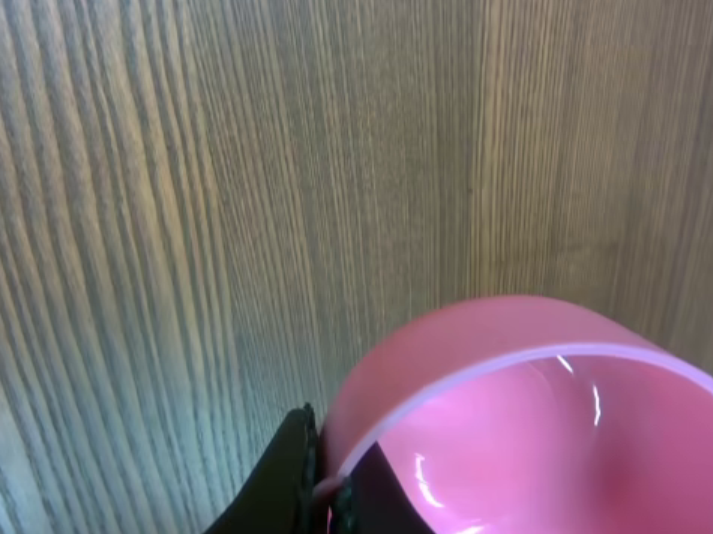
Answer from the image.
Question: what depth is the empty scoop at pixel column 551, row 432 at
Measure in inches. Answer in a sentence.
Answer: The z-distance from the camera to the empty scoop at pixel column 551, row 432 is 4.2 in.

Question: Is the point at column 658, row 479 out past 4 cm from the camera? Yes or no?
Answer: Yes.

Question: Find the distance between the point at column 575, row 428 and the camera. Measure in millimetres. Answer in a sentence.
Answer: The estimated depth of the point at column 575, row 428 from the camera is 104 mm.

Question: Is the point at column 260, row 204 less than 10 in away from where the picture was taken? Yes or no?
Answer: Yes.

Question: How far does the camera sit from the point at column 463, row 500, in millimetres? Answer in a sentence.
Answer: The depth of the point at column 463, row 500 is 109 mm.

